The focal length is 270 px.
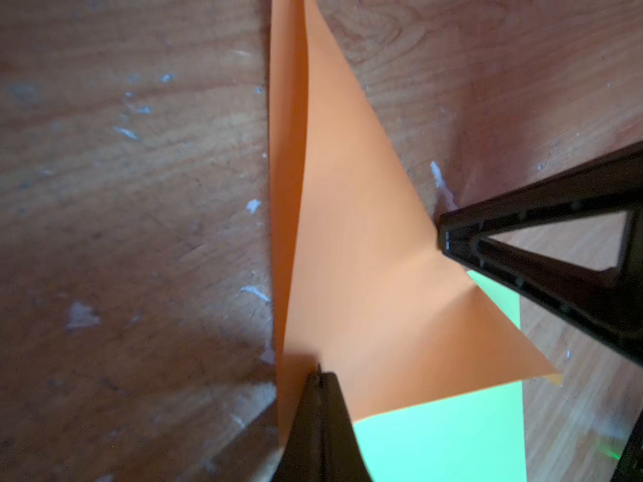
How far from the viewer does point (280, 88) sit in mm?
87

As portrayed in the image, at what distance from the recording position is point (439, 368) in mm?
124

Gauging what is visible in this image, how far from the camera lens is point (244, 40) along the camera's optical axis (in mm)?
82

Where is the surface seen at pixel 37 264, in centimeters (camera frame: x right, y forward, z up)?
(-6.6, 6.2, -0.5)

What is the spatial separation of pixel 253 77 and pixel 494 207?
0.10 m

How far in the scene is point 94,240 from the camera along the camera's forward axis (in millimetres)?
67

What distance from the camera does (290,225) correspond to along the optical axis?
0.298 feet

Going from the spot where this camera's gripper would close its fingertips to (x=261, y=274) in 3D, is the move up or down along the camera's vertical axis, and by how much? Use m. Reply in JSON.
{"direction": "up", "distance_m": 0.038}

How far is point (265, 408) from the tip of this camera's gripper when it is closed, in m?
0.02

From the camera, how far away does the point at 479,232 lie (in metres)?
0.11

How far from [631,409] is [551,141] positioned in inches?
10.89

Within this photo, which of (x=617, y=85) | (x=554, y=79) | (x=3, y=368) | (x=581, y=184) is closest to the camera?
(x=3, y=368)

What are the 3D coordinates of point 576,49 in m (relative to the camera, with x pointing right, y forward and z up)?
(0.181, 0.190, 0.128)

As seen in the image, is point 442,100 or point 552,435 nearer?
point 442,100

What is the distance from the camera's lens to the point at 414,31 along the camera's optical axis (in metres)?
0.12

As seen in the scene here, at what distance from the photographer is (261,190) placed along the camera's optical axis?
0.09 metres

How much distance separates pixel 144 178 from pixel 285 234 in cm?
4.2

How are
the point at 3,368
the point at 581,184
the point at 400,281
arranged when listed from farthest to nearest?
the point at 400,281 > the point at 581,184 > the point at 3,368

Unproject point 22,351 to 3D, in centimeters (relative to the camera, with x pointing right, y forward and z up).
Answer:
(-6.9, 6.1, -2.4)

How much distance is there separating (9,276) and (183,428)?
0.183 ft

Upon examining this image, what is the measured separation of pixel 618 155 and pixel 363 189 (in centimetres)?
7.8

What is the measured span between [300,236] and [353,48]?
0.230ft

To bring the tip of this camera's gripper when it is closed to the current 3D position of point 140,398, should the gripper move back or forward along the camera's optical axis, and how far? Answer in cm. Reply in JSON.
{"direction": "back", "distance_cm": 2.3}

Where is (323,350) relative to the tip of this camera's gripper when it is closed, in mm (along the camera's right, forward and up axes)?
(2, 2, 12)

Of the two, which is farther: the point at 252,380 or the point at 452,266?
the point at 452,266

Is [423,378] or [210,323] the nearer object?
[210,323]

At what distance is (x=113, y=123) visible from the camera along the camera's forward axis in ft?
0.22
